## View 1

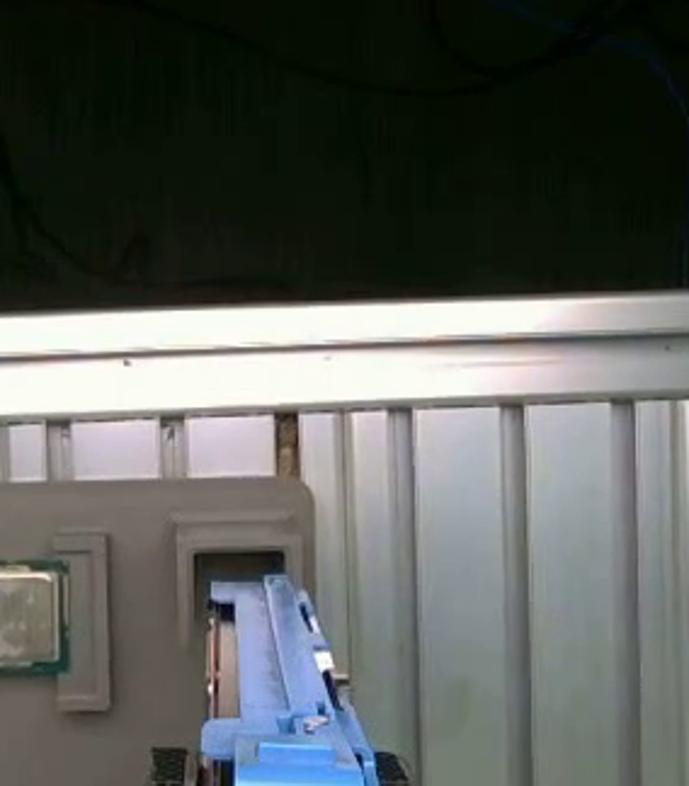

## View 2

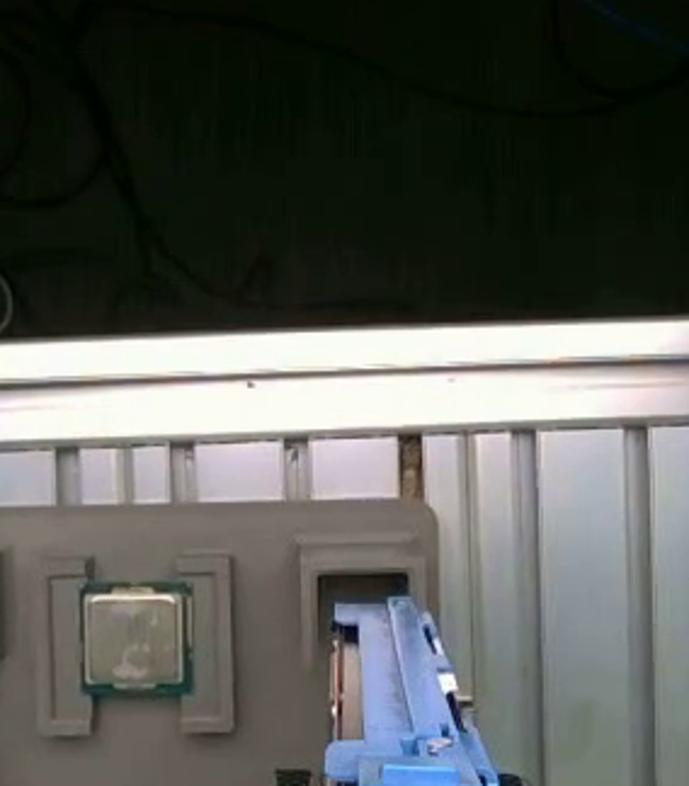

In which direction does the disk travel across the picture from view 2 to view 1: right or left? Left.
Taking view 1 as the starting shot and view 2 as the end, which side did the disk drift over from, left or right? Left.
